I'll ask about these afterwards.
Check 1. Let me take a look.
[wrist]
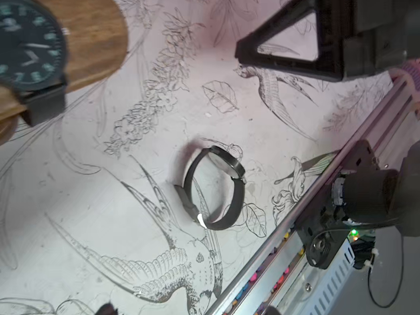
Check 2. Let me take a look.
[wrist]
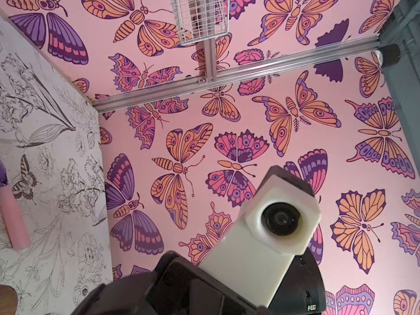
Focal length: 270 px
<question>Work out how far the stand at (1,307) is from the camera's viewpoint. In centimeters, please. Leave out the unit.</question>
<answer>27.0</answer>
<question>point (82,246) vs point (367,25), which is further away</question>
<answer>point (367,25)</answer>
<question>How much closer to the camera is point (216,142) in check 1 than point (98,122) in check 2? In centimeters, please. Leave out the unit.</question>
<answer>59.1</answer>
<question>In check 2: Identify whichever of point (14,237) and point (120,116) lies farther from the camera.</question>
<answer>point (120,116)</answer>
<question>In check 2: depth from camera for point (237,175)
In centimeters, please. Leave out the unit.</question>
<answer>85.8</answer>
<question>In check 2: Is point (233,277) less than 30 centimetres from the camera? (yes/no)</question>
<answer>yes</answer>
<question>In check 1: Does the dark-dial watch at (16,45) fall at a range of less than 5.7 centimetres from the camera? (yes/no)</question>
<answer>no</answer>
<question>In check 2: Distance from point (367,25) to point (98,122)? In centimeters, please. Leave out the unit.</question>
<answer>88.1</answer>
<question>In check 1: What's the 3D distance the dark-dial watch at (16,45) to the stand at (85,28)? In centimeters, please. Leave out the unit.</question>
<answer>3.6</answer>
